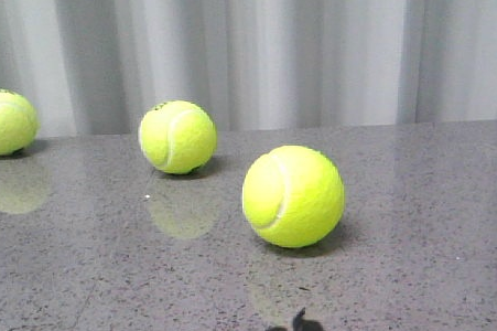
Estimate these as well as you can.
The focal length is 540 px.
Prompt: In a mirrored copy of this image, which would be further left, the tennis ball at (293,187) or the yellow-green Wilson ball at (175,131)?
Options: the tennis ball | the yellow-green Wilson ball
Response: the tennis ball

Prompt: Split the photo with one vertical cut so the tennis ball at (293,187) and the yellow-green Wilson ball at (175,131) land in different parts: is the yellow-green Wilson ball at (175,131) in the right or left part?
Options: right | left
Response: left

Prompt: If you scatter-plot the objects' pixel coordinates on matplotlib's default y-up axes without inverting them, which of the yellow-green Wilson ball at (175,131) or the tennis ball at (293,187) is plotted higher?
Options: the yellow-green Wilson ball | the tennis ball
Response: the tennis ball

